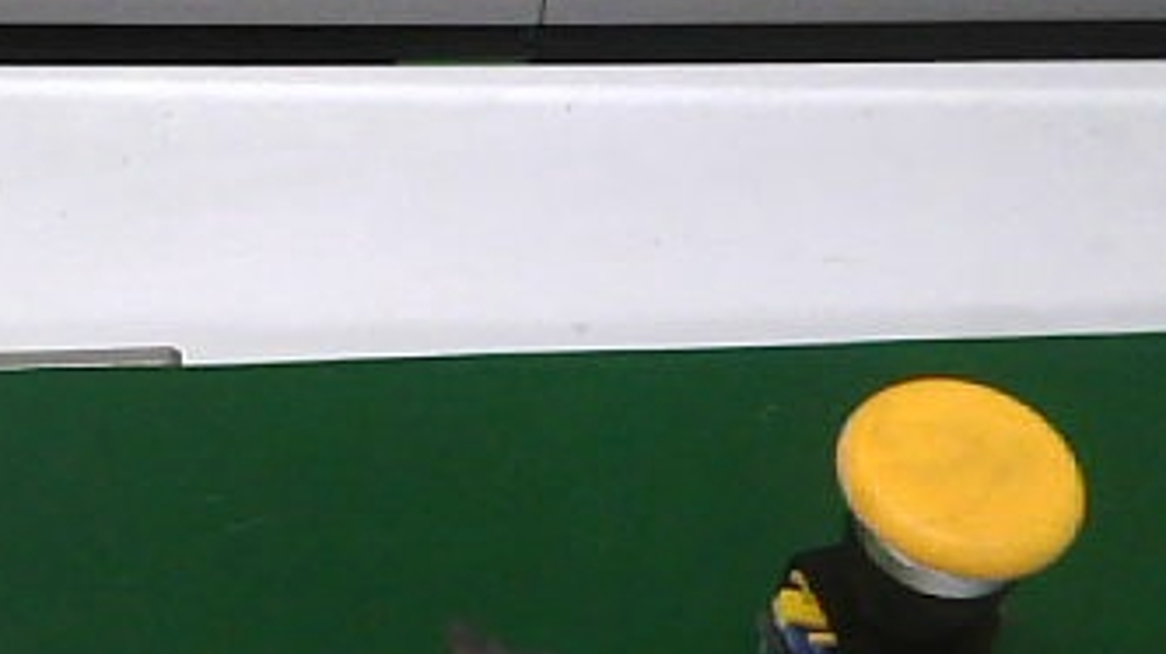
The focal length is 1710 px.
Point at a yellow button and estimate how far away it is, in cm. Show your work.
Pixel: (957, 473)
Edges: (850, 423), (1072, 534)
Apparent size = √((1072 - 850)² + (534 - 423)²) = 248 px
Real size ≈ 3.8 cm
Distance = focal length × real size / apparent size = 1710 × 3.8 / 248 = 26.2 cm
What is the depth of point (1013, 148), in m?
0.539
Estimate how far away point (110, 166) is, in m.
0.516
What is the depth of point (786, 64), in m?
0.562
